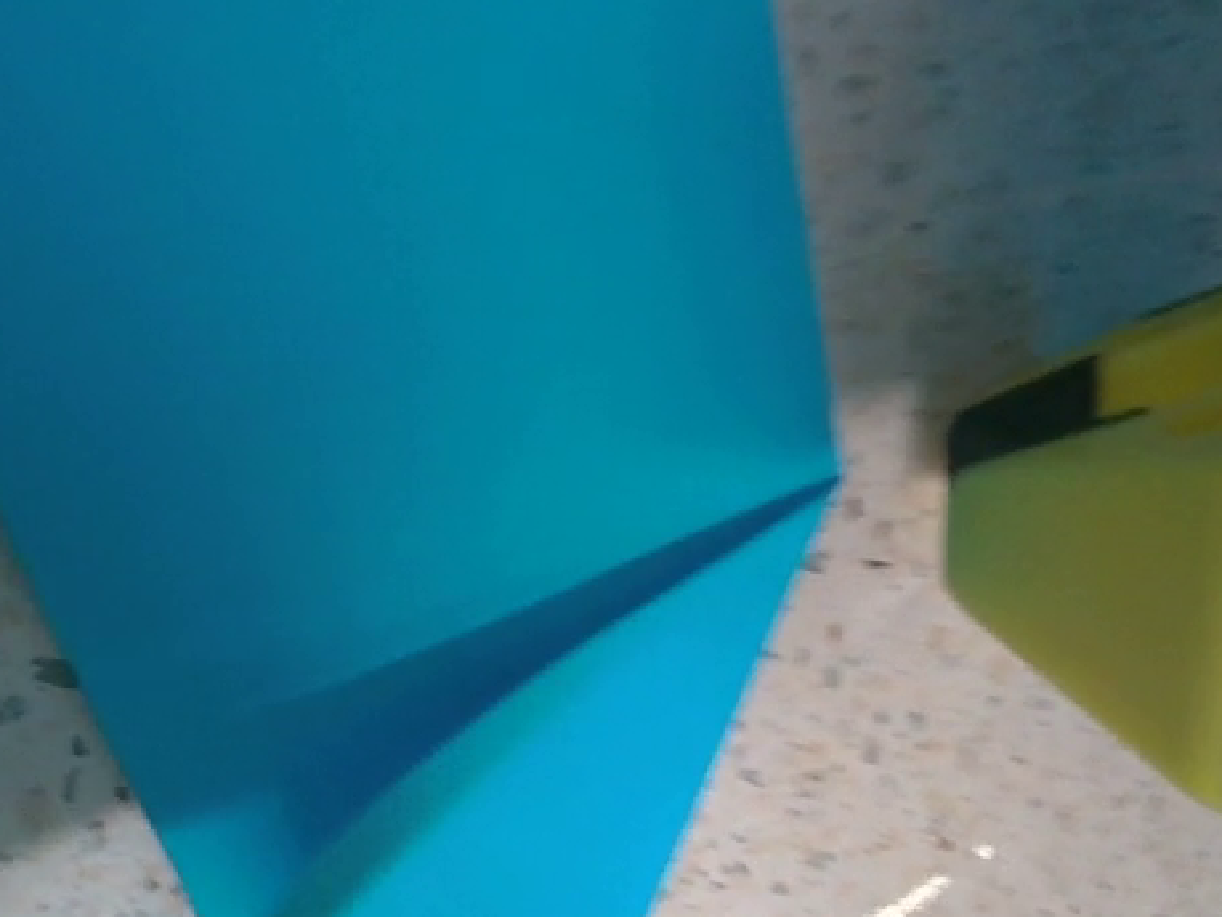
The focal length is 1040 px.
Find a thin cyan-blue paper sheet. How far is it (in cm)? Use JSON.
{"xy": [362, 325], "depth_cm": 11.2}
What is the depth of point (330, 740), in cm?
12.0
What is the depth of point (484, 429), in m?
0.12
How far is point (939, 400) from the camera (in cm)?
15.4
